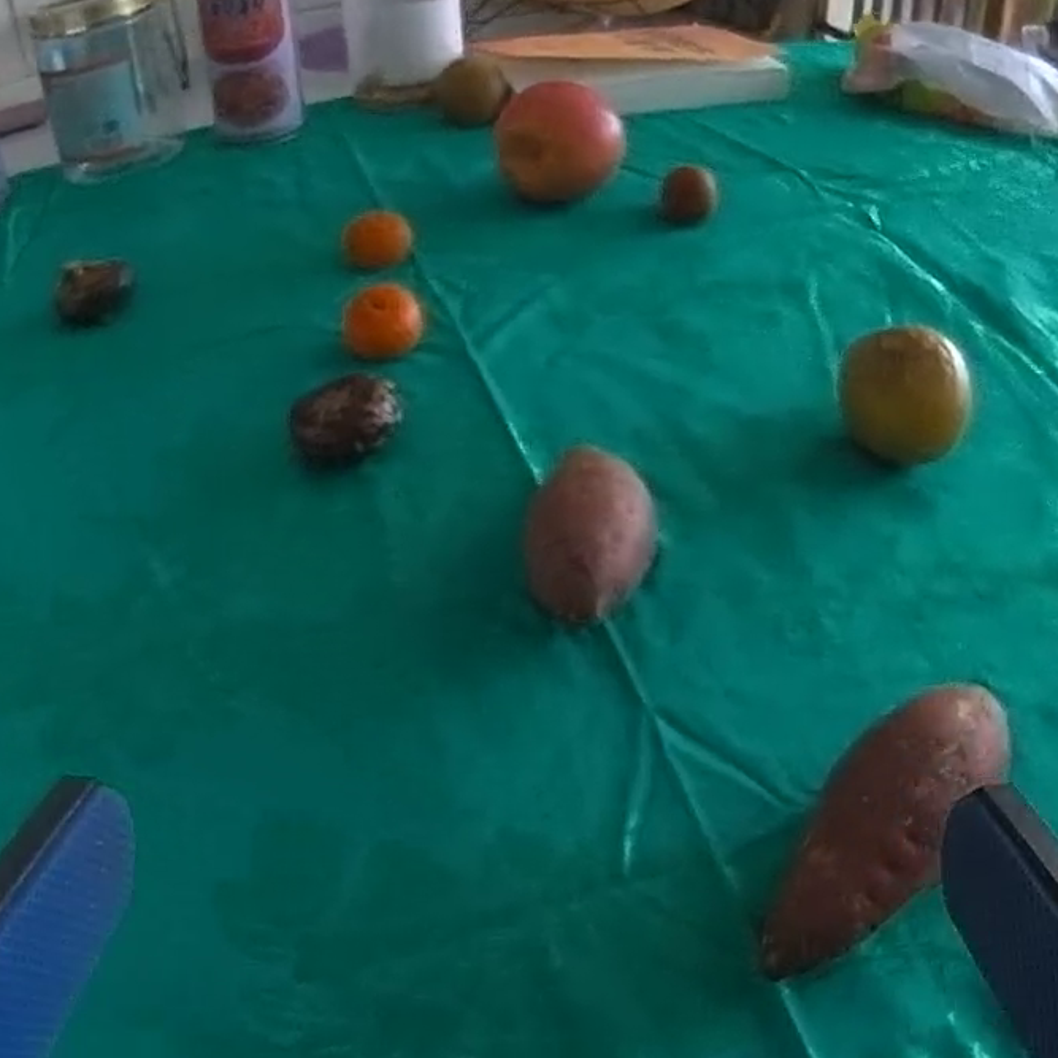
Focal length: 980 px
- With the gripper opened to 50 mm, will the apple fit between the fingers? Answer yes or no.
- no
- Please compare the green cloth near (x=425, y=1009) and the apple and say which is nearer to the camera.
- That would be the green cloth.
